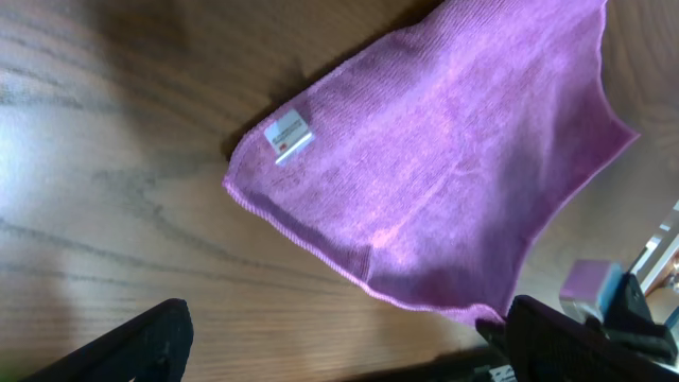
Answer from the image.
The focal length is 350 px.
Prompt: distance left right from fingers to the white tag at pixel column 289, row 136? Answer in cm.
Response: Around 2.8 cm to the left.

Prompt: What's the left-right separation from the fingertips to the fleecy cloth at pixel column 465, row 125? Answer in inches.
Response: Roughly 3.5 in to the right for the fleecy cloth at pixel column 465, row 125.

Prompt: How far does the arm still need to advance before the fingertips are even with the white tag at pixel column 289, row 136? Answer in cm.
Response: Looks like 10.7 cm.

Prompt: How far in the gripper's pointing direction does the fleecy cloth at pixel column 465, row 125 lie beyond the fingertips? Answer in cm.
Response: 17.0 cm forward.

